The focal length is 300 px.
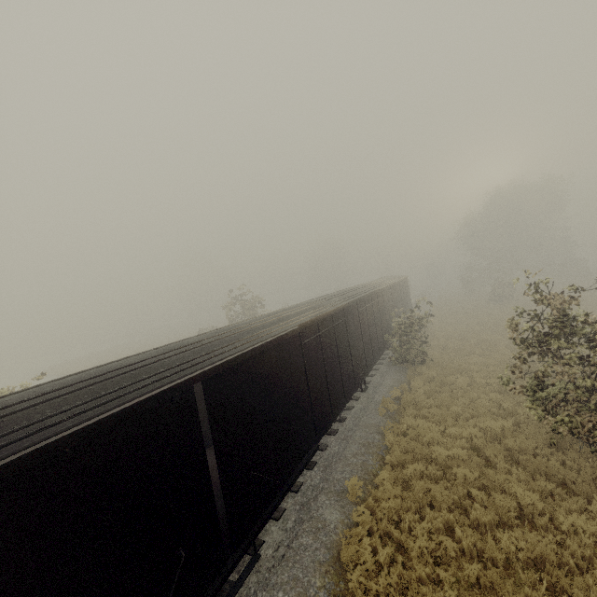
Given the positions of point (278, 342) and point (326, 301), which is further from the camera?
point (326, 301)

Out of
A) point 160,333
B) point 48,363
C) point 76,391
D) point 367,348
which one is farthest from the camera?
point 160,333

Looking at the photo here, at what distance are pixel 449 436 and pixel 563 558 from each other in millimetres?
4895

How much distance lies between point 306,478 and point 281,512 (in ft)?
4.88

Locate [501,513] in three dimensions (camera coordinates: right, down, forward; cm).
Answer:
(503, 533, 740)

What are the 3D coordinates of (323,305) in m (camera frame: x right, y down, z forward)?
(0.99, 0.28, 11.95)

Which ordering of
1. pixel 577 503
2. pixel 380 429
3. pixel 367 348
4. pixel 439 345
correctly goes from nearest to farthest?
pixel 577 503 < pixel 380 429 < pixel 367 348 < pixel 439 345

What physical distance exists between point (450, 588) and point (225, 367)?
6.52 m

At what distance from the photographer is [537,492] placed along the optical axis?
7.81 m

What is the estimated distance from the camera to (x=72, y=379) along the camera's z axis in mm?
5066

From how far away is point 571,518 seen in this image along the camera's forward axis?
654 cm

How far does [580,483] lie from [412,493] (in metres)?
4.25

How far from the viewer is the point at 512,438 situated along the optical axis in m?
9.62

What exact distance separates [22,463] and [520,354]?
34.4ft

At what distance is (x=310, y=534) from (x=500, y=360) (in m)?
14.8

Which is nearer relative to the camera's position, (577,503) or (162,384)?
(162,384)

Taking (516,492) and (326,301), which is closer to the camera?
(516,492)

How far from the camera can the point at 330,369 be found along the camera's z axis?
34.2 feet

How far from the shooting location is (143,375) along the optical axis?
5.04 meters

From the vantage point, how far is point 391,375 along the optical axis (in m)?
17.1

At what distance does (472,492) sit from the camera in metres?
8.04
